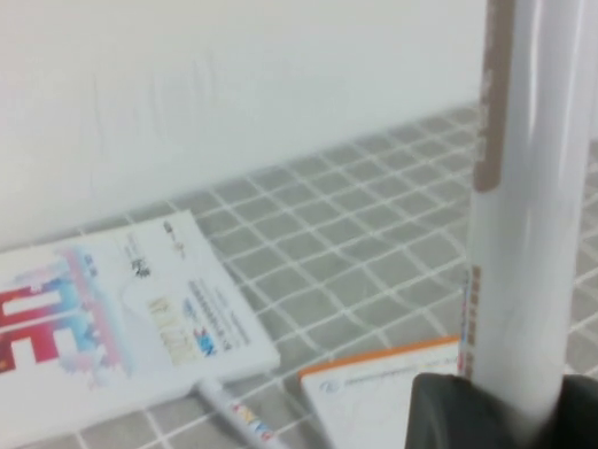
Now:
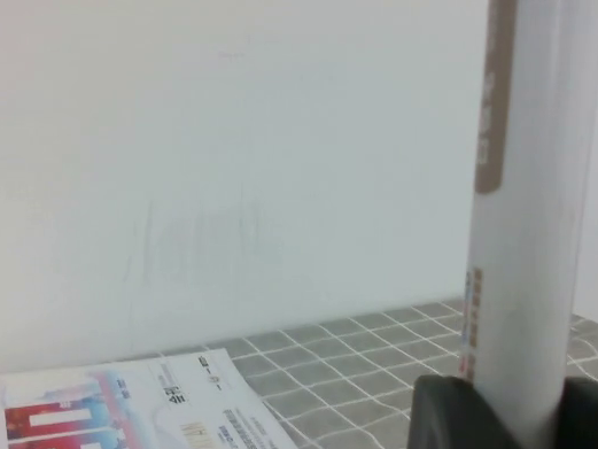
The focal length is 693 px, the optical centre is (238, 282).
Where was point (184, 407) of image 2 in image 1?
[149, 281]
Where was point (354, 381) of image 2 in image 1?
[317, 232]
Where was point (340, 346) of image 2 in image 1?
[306, 191]
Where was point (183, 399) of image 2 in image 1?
[148, 272]
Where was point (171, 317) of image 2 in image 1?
[134, 179]
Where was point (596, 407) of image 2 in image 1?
on the gripper
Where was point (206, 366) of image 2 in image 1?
[170, 232]
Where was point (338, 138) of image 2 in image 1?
out of view
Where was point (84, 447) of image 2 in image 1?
[56, 333]
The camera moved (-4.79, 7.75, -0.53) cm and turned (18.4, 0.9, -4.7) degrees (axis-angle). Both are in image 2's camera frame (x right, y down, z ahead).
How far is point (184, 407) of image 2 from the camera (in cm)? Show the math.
In image 1: (149, 281)
Lens distortion: small
Corrected for the turn = (149, 281) rotated by (-18.4, -0.9, 4.7) degrees = (124, 503)
Shift in y = 503 - 407 = 96 px
Pixels from centre = 503 - 282 = 221 px
Depth = (focal length * move down - pixels from centre * move ahead) / shift = (693 * 7.75 - 221 * (-0.53)) / 96 = (5370.75 - (-117.13)) / 96 = 5487.88 / 96 = 57.2 cm
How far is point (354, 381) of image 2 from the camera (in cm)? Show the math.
In image 1: (317, 232)
Lens distortion: small
Corrected for the turn = (317, 232) rotated by (-18.4, -0.9, 4.7) degrees = (303, 464)
Shift in y = 464 - 381 = 83 px
Pixels from centre = 464 - 282 = 182 px
Depth = (focal length * move down - pixels from centre * move ahead) / shift = (693 * 7.75 - 182 * (-0.53)) / 83 = (5370.75 - (-96.46)) / 83 = 5467.21 / 83 = 65.9 cm
